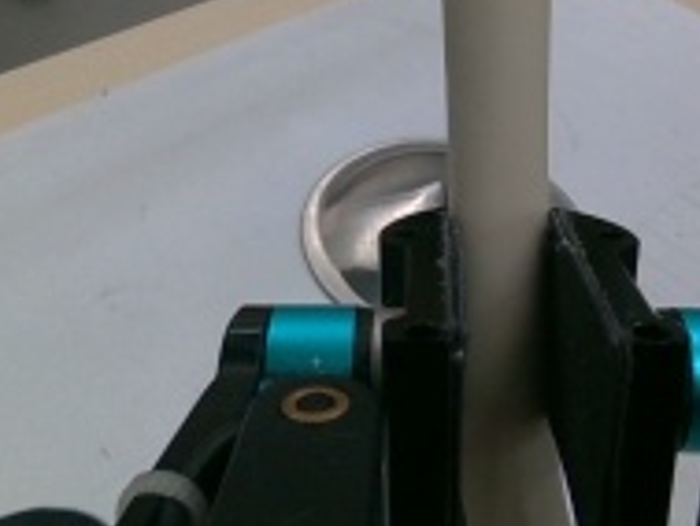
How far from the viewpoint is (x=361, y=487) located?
6.0cm

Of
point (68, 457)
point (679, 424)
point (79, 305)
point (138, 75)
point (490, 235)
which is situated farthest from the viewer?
point (138, 75)

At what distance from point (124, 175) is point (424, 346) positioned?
36.3cm

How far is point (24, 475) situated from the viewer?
305 millimetres

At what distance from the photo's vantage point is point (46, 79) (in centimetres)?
48.8

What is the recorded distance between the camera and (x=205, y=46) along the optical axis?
51.8 cm

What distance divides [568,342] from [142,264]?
1.016 feet

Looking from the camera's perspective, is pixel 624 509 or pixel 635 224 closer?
pixel 624 509

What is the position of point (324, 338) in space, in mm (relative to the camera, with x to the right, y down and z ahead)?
(-2, 8, 83)

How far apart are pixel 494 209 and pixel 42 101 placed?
429 millimetres

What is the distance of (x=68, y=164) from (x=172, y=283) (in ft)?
0.319

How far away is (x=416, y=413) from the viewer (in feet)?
0.256

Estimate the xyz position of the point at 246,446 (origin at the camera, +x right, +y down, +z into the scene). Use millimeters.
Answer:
(-8, 15, 66)

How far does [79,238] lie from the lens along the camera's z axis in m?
0.385

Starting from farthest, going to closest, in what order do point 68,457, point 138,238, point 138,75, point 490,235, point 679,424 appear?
point 138,75 → point 138,238 → point 68,457 → point 490,235 → point 679,424

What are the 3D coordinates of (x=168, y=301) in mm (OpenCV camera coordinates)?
(-79, 17, 364)

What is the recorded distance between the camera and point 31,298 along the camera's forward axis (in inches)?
14.17

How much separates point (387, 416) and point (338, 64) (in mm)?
441

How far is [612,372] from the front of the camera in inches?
2.96

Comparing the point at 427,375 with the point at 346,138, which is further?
the point at 346,138

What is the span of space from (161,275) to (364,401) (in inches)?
12.40

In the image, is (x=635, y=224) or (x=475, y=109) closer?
(x=475, y=109)

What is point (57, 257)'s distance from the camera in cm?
37.7
